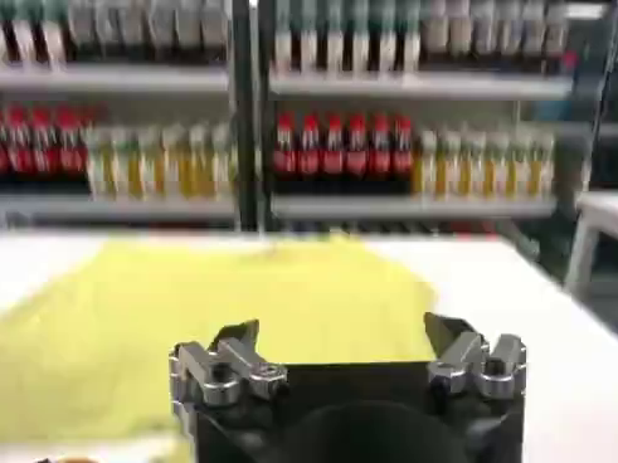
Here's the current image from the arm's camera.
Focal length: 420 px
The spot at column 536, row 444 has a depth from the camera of 0.256 m.
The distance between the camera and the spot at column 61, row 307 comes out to 0.379 m.
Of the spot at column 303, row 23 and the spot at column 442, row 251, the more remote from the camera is the spot at column 303, row 23.
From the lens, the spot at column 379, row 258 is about 0.476 m away.
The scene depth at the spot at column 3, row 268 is 0.436 m.
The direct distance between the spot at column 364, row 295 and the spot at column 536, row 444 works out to 0.193 m.
